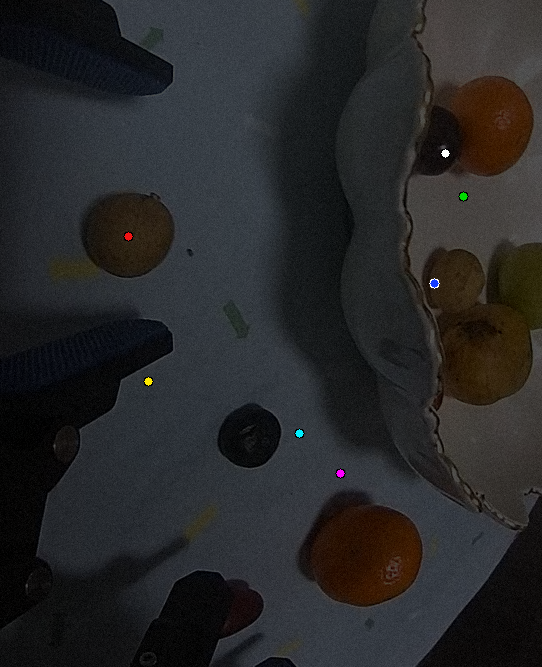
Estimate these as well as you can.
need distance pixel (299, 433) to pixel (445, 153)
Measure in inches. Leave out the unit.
4.8
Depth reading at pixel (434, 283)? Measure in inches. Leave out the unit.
8.2
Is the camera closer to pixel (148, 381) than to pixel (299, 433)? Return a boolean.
True
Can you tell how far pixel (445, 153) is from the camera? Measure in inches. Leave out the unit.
7.0
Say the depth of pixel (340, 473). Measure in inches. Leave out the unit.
8.1
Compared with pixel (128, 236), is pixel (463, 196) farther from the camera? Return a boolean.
True
